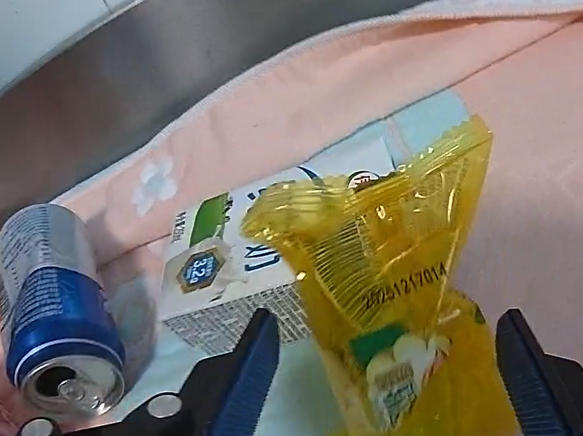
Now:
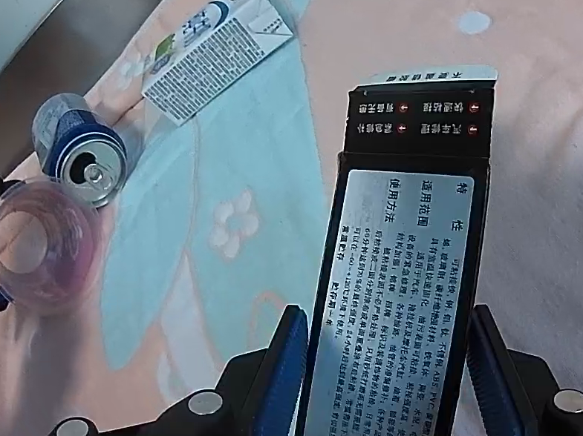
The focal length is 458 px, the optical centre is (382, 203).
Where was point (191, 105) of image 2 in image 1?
hidden
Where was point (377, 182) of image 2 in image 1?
out of view
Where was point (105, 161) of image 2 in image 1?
[90, 377]
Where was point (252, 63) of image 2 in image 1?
hidden
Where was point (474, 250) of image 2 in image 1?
out of view
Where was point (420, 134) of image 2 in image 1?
out of view
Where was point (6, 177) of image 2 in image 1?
out of view
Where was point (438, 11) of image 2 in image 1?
out of view
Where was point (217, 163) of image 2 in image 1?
out of view
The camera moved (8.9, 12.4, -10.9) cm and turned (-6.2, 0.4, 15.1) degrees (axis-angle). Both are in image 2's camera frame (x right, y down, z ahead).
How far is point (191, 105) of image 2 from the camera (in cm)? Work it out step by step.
In image 1: hidden, so can't triangulate
Depth ≈ 29.9 cm
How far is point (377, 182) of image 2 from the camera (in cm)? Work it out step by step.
In image 1: out of view, so can't triangulate
Depth ≈ 11.8 cm
